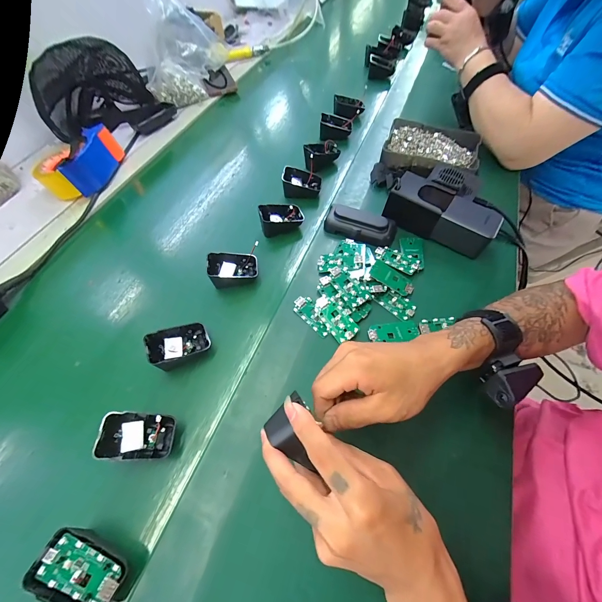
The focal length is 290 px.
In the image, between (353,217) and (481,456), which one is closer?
(481,456)

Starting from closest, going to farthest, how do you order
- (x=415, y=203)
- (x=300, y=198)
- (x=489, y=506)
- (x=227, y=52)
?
(x=489, y=506), (x=415, y=203), (x=300, y=198), (x=227, y=52)

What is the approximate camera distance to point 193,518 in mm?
274

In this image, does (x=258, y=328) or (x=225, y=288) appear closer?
(x=258, y=328)

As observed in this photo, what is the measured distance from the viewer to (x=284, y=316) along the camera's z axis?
1.259 feet

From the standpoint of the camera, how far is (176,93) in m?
0.706

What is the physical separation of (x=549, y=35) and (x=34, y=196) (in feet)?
3.407

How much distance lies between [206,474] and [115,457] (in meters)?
0.089

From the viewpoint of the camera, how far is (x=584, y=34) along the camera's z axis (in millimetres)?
441

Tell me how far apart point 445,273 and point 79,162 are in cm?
65.5

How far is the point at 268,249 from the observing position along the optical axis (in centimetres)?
47.3

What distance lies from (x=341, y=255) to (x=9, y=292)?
493 mm

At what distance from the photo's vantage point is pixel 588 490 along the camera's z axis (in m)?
0.306

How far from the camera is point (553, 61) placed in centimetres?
52.1

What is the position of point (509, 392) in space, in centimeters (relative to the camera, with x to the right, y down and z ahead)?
(18.9, 8.3, 26.4)

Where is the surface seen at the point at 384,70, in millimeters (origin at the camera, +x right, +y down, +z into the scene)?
(221, -608, 770)

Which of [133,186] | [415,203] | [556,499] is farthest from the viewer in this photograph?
[133,186]

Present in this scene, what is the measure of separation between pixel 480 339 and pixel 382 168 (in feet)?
1.178

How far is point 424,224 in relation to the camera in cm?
43.8

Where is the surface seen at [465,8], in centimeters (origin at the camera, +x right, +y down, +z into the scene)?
(30.2, -53.7, 53.5)

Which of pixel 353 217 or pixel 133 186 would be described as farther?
pixel 133 186

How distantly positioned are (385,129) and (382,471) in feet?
2.121

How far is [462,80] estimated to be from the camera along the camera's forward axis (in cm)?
56.9
